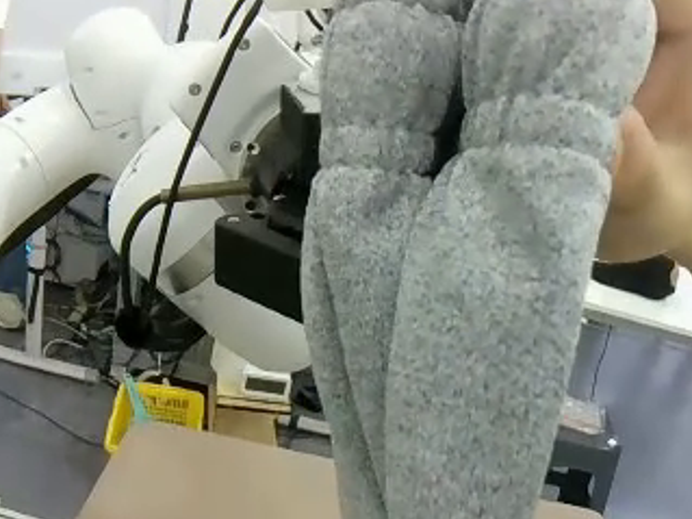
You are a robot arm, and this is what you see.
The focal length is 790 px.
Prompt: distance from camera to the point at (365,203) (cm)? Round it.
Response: 11 cm

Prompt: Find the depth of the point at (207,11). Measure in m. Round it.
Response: 3.70 m

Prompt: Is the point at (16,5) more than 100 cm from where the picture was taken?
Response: yes

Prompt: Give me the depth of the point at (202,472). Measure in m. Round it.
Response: 0.84 m

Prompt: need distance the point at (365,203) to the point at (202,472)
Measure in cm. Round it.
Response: 78 cm

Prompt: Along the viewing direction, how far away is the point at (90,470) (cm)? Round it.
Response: 210 cm

